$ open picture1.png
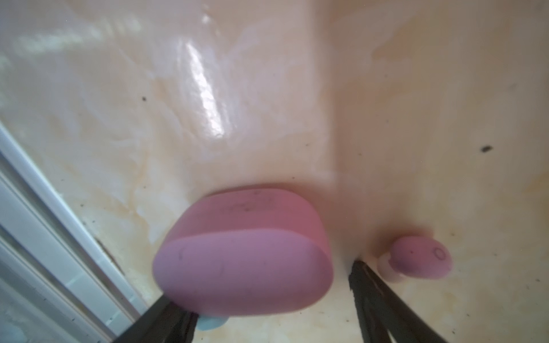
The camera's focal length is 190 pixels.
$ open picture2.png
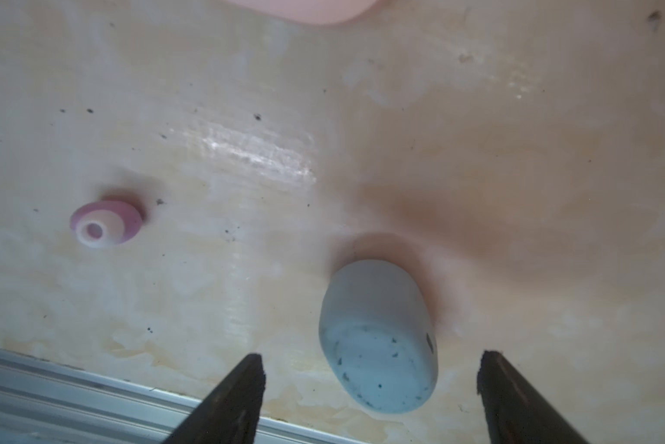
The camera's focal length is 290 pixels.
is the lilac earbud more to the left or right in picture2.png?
left
